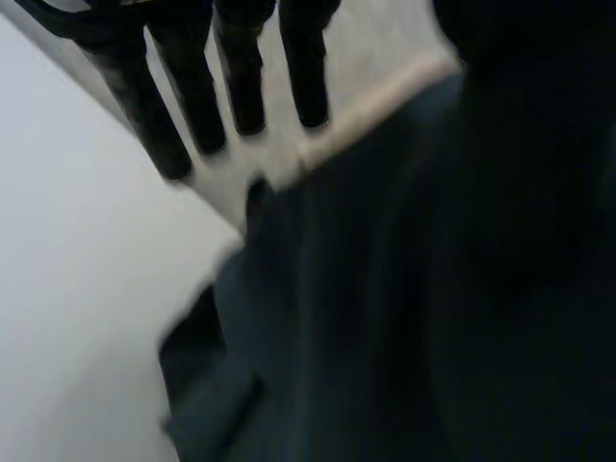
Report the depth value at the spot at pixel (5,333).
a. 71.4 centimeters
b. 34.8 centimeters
b
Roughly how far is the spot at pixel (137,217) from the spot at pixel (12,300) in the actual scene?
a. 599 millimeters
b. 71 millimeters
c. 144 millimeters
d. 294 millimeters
c
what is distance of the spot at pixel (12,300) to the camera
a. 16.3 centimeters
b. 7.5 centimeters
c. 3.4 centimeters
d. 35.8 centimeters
d
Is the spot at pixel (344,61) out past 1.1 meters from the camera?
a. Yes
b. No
b
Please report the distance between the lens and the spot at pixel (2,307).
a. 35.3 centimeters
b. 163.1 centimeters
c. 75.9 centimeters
a
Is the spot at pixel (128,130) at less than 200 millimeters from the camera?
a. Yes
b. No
b
